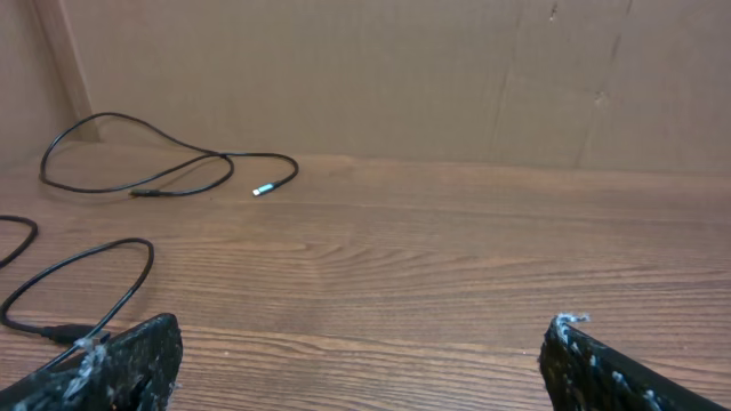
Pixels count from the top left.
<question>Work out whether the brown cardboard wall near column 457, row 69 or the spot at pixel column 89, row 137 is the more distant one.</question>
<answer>the spot at pixel column 89, row 137</answer>
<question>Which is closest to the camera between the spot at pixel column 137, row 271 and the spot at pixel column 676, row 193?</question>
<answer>the spot at pixel column 137, row 271</answer>
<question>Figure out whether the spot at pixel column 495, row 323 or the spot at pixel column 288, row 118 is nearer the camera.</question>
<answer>the spot at pixel column 495, row 323</answer>
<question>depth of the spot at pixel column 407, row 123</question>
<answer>around 58.6cm</answer>
